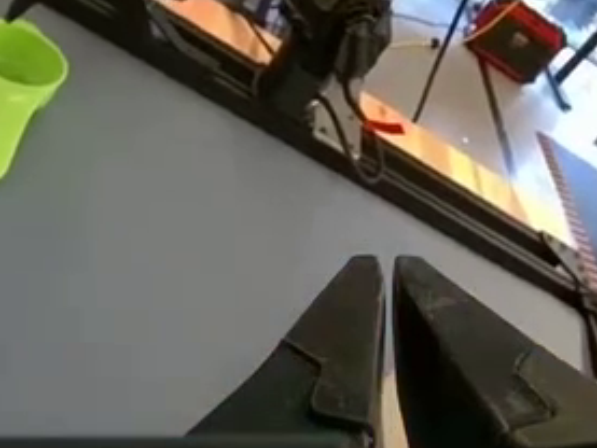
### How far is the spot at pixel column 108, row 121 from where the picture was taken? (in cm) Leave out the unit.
50.9

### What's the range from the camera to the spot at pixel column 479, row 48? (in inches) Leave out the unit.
153.7

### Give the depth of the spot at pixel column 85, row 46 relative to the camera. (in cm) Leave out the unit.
55.4

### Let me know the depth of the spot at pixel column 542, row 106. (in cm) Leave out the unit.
401.3

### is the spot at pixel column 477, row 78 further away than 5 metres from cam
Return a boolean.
false

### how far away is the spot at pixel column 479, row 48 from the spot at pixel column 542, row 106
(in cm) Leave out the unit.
51.6

